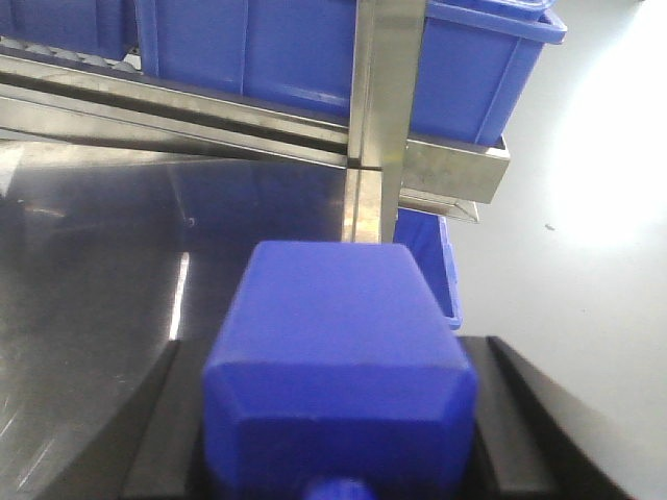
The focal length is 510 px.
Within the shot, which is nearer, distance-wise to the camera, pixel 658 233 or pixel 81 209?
pixel 81 209

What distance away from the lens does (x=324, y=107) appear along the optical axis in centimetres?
63.4

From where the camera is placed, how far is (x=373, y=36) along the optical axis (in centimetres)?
50.6

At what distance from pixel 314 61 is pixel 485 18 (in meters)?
0.193

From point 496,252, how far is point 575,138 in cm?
99.9

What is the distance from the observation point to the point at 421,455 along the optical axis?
7.1cm

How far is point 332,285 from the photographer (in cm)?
9.5

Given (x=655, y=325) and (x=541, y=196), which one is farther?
(x=541, y=196)

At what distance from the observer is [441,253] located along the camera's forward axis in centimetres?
113.0

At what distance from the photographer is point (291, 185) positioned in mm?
561

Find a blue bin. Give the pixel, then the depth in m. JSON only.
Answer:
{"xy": [429, 260], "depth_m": 1.163}

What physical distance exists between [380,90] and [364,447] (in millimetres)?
502

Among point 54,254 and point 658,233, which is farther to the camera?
point 658,233

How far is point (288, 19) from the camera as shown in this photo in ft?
1.894

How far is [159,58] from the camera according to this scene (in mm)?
613

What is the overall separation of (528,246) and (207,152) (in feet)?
4.605

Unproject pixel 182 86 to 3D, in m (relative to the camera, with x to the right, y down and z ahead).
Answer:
(-0.179, -0.175, 0.618)

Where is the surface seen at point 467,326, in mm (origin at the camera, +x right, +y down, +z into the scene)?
(374, 260, 1439)
